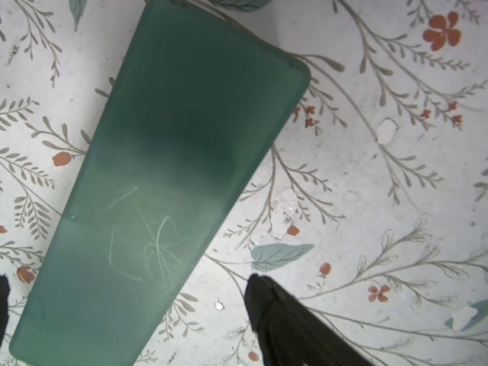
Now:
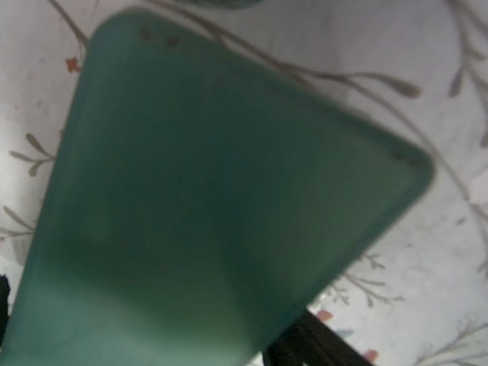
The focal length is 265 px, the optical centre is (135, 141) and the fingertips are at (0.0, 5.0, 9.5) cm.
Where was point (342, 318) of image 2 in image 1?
[306, 233]
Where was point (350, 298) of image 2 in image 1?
[310, 215]
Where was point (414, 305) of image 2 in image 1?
[352, 223]
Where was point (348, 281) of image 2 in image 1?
[308, 201]
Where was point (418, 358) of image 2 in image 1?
[358, 271]
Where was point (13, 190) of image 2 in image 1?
[91, 118]
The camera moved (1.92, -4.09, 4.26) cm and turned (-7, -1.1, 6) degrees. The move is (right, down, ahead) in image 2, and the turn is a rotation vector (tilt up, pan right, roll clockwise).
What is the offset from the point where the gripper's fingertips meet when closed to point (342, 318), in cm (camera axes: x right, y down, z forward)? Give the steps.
In image 1: (306, 233)
Lens distortion: small
Without the rotation = (306, 233) rotated by (7, 1.1, -6) degrees = (315, 181)
Shift in y = 181 - 318 = -137 px
Pixels from centre = 181 - 141 = 40 px
Depth = (focal length × move down - pixels from centre × move ahead) / shift = (265 × (-4.09) - 40 × 4.26) / (-137) = (-1083.85 - 170.4) / (-137) = -1254.25 / (-137) = 9.2 cm
Right of the camera ≈ 7.3 cm
Down from the camera ≈ 5.8 cm
Offset = (right, down, depth) - fingertips = (7.3, 5.8, 9.2) - (0.0, 5.0, 9.5) = (7.3, 0.8, -0.3) cm
Is that point where the fingertips would close? no
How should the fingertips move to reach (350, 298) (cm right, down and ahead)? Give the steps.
In image 1: (310, 215)
Lens distortion: small
Without the rotation = (310, 215) rotated by (7, 1.1, -6) degrees = (318, 163)
Shift in y = 163 - 298 = -135 px
Pixels from centre = 163 - 141 = 22 px
Depth = (focal length × move down - pixels from centre × move ahead) / shift = (265 × (-4.09) - 22 × 4.26) / (-135) = (-1083.85 - 93.72) / (-135) = -1177.57 / (-135) = 8.7 cm
Right of the camera ≈ 7.1 cm
Down from the camera ≈ 4.8 cm
Offset = (right, down, depth) - fingertips = (7.1, 4.8, 8.7) - (0.0, 5.0, 9.5) = (7.1, -0.2, -0.8) cm
Is that point where the fingertips would close? no
